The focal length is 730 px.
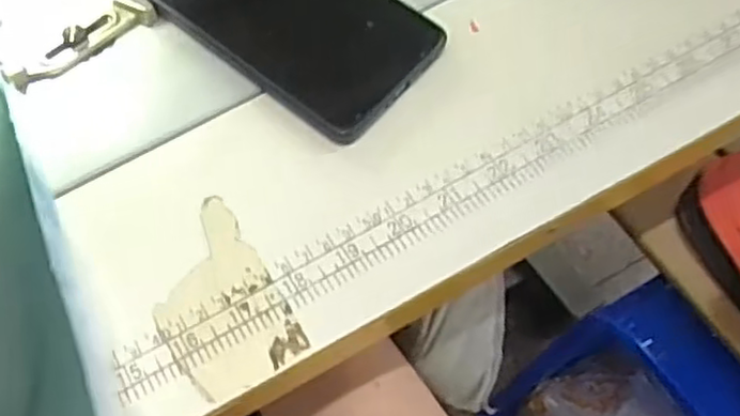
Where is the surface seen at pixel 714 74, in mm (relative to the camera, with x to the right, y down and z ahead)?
(147, -59, 356)

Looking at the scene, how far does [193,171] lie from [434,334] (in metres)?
0.23

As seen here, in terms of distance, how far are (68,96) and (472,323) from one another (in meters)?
0.30

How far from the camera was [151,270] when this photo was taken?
12.02 inches

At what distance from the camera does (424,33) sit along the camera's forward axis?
0.35 metres

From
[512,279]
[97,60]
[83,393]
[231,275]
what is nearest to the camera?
[83,393]

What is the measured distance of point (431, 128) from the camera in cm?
34.5

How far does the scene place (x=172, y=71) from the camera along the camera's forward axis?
352 millimetres

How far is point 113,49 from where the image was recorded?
0.35 metres

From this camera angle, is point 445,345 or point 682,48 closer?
point 682,48

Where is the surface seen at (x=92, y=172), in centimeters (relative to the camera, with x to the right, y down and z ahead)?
(-13.0, -1.7, 32.2)

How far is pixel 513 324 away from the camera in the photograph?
0.97 meters

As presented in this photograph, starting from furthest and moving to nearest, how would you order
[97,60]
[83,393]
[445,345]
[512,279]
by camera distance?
[512,279]
[445,345]
[97,60]
[83,393]

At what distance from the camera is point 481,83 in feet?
1.17

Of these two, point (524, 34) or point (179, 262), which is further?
point (524, 34)

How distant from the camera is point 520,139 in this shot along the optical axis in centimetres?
34.3

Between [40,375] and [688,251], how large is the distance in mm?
466

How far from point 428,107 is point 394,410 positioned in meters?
0.21

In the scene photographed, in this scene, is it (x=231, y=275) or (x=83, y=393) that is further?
(x=231, y=275)

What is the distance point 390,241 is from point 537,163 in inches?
2.93

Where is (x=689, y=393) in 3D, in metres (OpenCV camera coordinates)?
(0.220, 0.132, 0.568)

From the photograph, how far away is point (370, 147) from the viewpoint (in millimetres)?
337

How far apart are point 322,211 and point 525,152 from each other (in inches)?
3.69
